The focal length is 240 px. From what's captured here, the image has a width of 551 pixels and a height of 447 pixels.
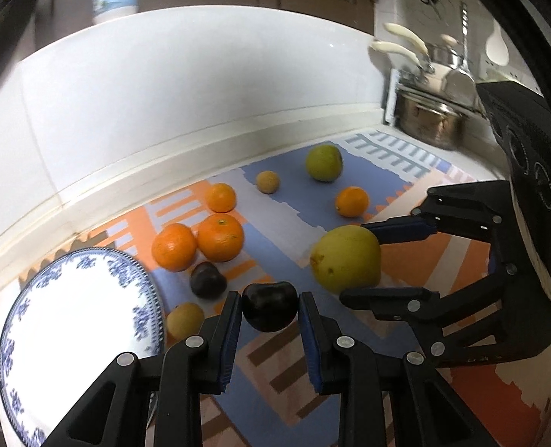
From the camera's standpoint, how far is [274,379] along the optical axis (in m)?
0.119

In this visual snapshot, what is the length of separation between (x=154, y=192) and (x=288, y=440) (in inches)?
11.87

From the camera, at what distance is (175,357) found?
62 mm

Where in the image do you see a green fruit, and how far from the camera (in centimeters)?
(324,162), 26.8 centimeters

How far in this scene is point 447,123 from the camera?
0.407m

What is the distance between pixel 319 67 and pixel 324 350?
1.446ft

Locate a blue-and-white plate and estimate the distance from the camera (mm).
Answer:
(78, 323), 131 mm

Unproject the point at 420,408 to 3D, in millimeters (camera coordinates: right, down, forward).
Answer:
(41, 49, 39)

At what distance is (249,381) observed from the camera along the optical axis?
11.8cm

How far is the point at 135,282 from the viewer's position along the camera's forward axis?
16.0cm

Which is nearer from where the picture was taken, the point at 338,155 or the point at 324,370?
the point at 324,370

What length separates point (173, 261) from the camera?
168mm

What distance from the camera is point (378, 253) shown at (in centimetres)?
14.8

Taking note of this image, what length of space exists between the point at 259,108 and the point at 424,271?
0.315 meters

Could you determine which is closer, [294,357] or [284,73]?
[294,357]

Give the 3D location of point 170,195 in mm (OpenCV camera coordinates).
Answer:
(-129, -35, 266)

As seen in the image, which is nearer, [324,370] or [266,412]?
[324,370]

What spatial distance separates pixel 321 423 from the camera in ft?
0.313

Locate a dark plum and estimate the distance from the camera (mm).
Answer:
(269, 306), 112 mm

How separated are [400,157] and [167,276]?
0.417m
